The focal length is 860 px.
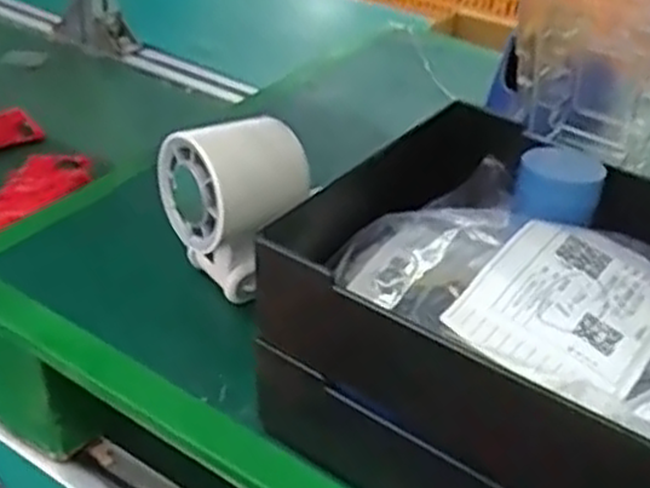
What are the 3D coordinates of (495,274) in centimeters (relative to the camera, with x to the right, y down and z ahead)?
(6.7, 1.2, 34.2)

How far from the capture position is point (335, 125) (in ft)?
2.313

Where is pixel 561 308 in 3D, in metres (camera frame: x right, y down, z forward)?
(0.091, 0.025, 0.334)

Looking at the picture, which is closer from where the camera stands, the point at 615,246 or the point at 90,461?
the point at 615,246

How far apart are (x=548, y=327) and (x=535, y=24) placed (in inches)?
5.52

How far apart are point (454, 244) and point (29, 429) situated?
0.974ft

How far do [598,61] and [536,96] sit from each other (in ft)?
0.101

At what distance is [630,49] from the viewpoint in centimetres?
36.9

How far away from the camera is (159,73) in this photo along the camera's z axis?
1.048 metres

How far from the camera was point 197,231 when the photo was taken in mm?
441

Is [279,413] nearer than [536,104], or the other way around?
[536,104]

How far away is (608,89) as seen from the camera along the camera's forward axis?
0.401 meters

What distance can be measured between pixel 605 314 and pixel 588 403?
6.8 centimetres

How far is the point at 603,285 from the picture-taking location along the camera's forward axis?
1.154 feet

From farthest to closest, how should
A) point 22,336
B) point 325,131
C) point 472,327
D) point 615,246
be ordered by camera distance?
point 325,131 → point 22,336 → point 615,246 → point 472,327

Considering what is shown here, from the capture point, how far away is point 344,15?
5.897 feet

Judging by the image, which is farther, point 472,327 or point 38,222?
point 38,222

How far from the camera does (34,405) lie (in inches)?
19.19

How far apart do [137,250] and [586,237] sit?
261 mm

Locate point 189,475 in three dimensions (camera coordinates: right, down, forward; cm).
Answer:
(-7.9, 13.5, 49.3)

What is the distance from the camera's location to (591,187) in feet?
1.265

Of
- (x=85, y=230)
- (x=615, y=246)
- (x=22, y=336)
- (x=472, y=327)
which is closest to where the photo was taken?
(x=472, y=327)

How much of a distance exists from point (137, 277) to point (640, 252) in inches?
11.23
